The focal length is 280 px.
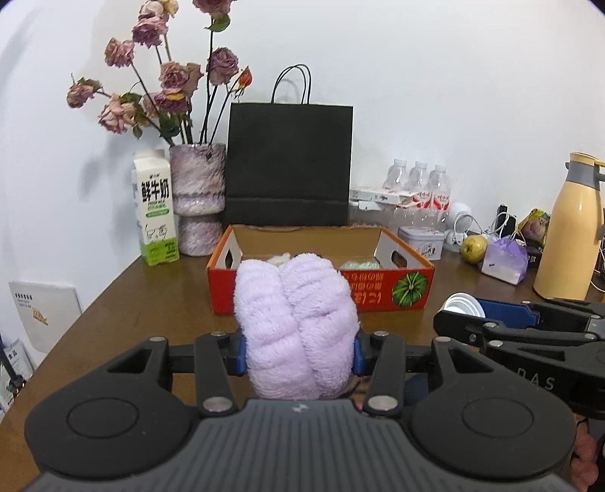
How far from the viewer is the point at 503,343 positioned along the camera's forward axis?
0.351ft

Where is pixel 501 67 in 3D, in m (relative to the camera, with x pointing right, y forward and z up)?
(0.639, 0.576, 0.586)

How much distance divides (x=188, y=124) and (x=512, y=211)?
97.4 centimetres

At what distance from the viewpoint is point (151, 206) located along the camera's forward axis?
49.2 centimetres

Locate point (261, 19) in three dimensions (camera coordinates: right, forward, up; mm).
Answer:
(-96, 515, 571)

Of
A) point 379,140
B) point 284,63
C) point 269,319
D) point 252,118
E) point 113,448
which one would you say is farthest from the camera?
point 379,140

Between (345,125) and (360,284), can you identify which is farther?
(345,125)

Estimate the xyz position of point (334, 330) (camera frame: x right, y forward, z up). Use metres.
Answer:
(0.014, 0.110, -0.032)

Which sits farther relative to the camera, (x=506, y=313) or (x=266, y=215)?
(x=266, y=215)

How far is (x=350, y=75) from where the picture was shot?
58.6 cm

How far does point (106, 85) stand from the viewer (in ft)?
1.70

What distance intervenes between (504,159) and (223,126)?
2.728 feet

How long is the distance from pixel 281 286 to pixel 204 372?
60 mm

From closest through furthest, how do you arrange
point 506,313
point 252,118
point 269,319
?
1. point 269,319
2. point 506,313
3. point 252,118

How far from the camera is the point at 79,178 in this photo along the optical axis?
590 millimetres

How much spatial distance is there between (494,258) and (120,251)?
942mm

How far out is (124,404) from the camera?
5.0 cm

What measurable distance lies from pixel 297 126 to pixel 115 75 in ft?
1.73

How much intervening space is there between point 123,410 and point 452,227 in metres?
0.78

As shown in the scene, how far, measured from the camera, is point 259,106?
50.7 centimetres

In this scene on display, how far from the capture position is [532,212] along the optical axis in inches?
25.08

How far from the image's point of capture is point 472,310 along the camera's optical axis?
0.589 feet

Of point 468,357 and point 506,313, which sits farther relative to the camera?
point 506,313
